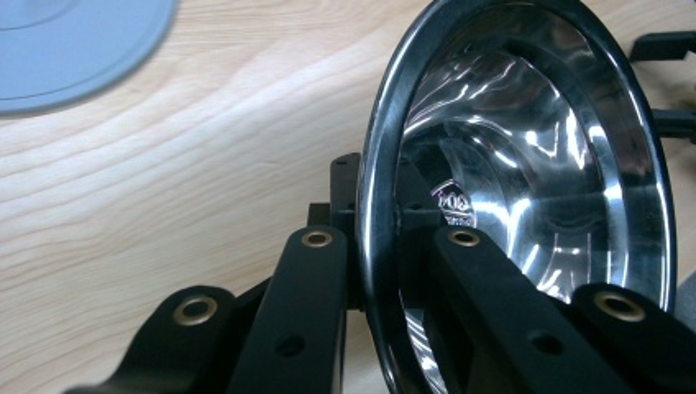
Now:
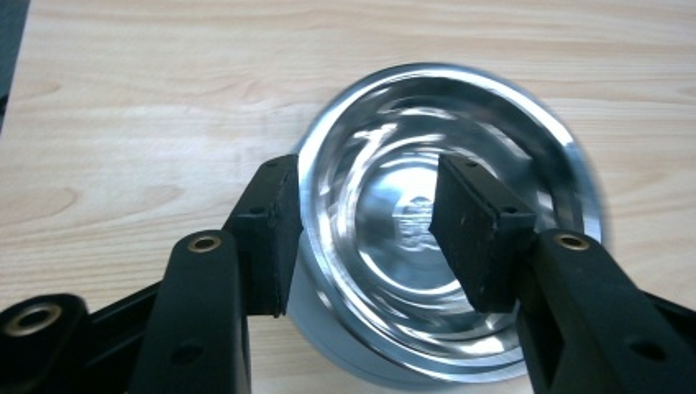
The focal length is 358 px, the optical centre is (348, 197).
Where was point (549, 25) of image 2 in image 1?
out of view
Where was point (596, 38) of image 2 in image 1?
out of view
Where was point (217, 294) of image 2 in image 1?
on the gripper
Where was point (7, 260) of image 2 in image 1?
out of view
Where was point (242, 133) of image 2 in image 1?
out of view
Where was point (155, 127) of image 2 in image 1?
out of view
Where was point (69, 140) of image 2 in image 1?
out of view
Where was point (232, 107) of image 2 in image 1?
out of view
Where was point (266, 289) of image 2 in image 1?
on the gripper
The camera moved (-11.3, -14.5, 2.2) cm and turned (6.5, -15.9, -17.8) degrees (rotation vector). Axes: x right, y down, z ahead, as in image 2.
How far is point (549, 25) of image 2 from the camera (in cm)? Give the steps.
Same point in image 1: out of view, so can't triangulate
Depth ≈ 25.1 cm
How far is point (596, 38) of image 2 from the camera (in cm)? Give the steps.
Same point in image 1: out of view, so can't triangulate
Depth ≈ 25.4 cm
